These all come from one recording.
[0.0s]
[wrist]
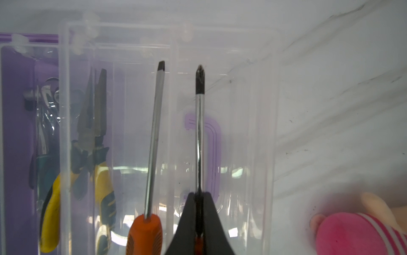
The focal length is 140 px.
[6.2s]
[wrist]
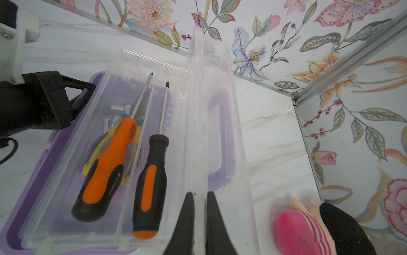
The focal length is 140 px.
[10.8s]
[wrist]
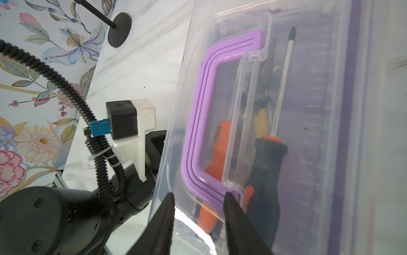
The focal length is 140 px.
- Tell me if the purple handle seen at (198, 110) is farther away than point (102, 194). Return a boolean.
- false
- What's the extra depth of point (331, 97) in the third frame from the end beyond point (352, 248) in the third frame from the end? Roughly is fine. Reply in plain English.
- 44 mm more distance.
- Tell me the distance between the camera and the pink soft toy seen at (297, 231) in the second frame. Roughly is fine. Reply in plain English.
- It's 274 mm away.
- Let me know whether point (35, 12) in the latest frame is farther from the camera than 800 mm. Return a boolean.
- false
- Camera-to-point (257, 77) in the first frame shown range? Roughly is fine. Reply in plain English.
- Its depth is about 207 mm.
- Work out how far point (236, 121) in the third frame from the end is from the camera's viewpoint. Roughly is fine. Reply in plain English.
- That's 210 mm.
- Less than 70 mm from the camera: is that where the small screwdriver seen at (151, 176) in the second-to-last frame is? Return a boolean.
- false
